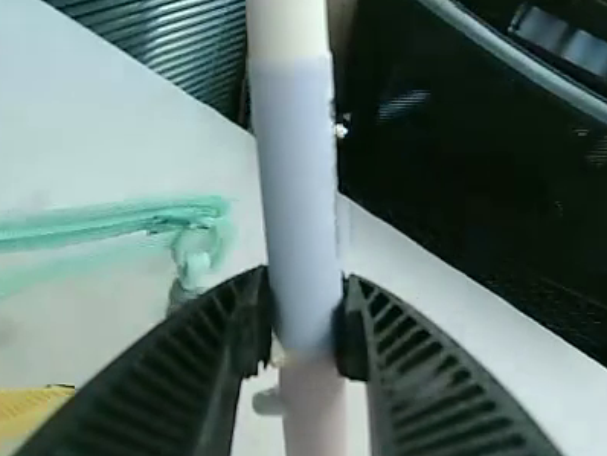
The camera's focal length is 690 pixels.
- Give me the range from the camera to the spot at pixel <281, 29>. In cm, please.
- Approx. 10.2 cm.
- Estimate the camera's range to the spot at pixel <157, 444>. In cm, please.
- Approx. 9.0 cm.
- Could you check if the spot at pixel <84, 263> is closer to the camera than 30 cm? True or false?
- False.
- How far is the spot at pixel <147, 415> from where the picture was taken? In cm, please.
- Approx. 9.4 cm.
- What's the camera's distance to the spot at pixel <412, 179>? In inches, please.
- Approx. 31.5 in.
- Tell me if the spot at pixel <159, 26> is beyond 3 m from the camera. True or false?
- False.
